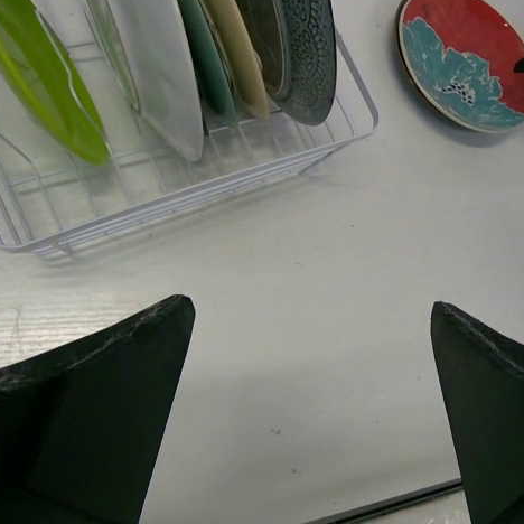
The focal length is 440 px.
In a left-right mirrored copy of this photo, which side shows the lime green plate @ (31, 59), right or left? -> Right.
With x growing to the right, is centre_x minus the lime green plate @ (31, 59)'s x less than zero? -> No.
